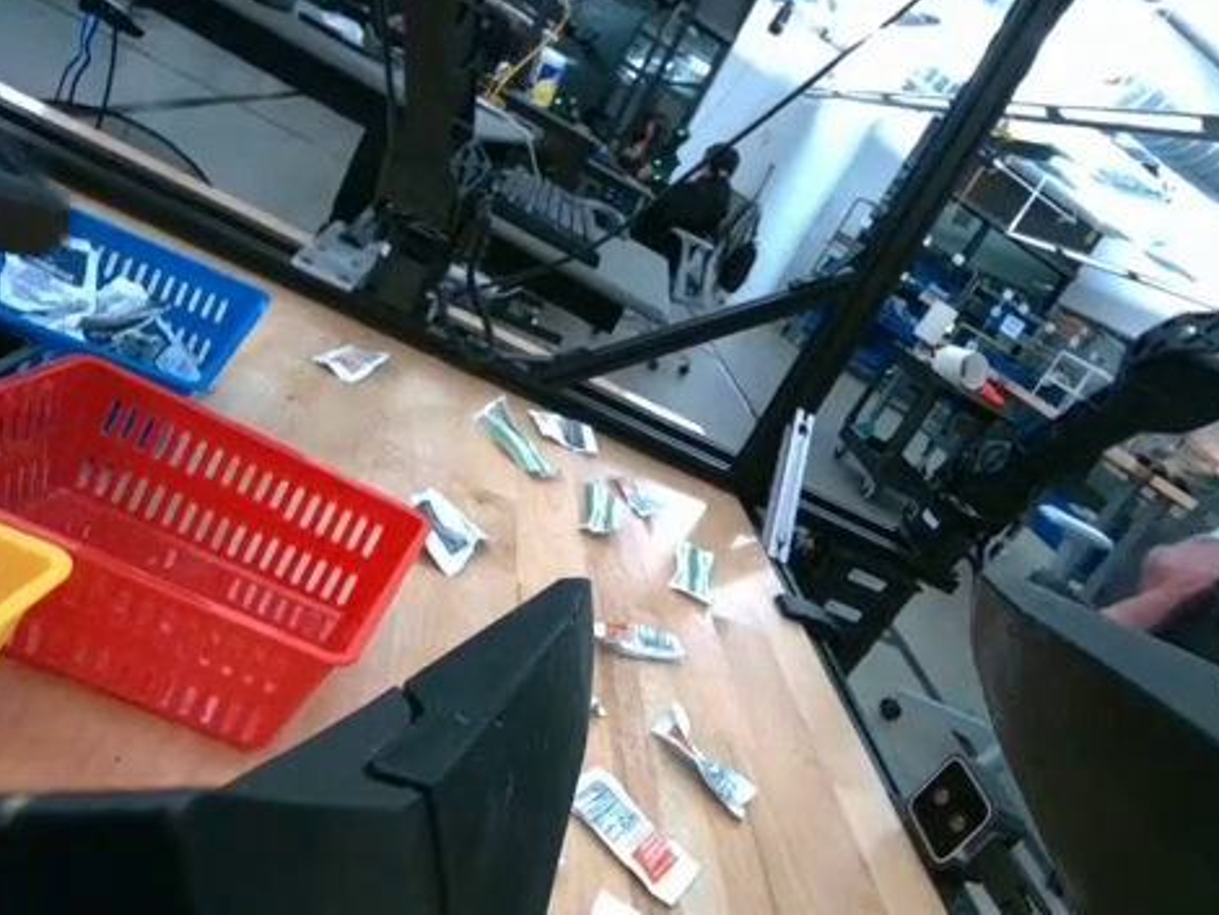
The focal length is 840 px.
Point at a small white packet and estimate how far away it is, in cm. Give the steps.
Pixel: (452, 530)
Endpoints: (410, 499), (469, 558)
Apparent size = sqrt((469 - 410)**2 + (558 - 499)**2) = 83 px
Real size ~ 4.9 cm
Depth = focal length * real size / apparent size = 840 * 4.9 / 83 = 49.6 cm
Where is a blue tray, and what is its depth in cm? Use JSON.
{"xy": [216, 307], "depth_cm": 47.2}
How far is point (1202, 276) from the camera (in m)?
4.347
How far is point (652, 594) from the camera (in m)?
0.544
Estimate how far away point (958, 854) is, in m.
0.426
